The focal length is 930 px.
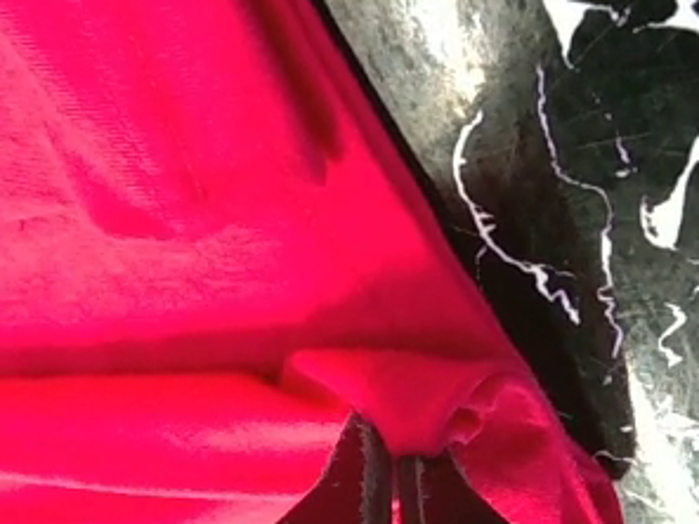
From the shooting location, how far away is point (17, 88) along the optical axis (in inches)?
5.49

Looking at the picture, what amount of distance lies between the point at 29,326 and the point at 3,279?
11mm

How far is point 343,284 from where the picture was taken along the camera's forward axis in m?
0.15

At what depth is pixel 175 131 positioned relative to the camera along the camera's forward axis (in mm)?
130

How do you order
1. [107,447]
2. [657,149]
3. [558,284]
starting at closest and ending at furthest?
[657,149]
[558,284]
[107,447]

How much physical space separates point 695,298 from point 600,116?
3.4cm

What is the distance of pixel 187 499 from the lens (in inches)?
7.24

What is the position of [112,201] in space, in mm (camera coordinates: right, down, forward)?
(-35, -9, 140)

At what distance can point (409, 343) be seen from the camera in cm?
15.0

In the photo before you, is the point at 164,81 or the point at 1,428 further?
the point at 1,428

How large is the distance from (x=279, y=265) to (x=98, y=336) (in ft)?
0.15

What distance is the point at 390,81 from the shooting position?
12.8cm

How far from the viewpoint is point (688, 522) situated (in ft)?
0.56

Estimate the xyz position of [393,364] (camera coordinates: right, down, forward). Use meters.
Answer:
(0.007, 0.016, 0.145)

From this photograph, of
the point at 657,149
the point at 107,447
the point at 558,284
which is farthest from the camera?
the point at 107,447

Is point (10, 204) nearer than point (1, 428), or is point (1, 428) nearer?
point (10, 204)

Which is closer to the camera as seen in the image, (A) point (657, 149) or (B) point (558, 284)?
(A) point (657, 149)

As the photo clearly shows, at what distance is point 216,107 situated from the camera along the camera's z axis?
12.7 cm

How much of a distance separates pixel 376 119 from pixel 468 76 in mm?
15

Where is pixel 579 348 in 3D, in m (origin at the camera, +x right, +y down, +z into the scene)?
(0.038, 0.014, 0.150)

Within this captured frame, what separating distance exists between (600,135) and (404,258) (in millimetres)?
35

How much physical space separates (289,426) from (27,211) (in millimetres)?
56

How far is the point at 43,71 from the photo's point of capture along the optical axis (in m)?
0.13
